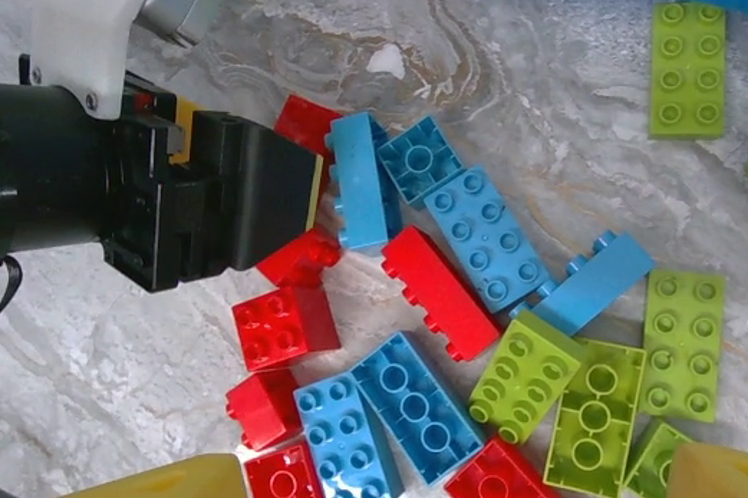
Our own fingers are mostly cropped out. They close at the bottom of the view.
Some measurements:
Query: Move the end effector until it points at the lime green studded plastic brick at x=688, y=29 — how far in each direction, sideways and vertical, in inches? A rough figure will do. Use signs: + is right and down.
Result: 4, -2
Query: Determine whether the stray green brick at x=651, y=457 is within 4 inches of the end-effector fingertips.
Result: no
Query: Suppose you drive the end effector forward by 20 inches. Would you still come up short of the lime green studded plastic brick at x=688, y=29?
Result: no
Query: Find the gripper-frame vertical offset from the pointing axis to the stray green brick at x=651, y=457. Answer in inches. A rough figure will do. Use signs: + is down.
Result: 4
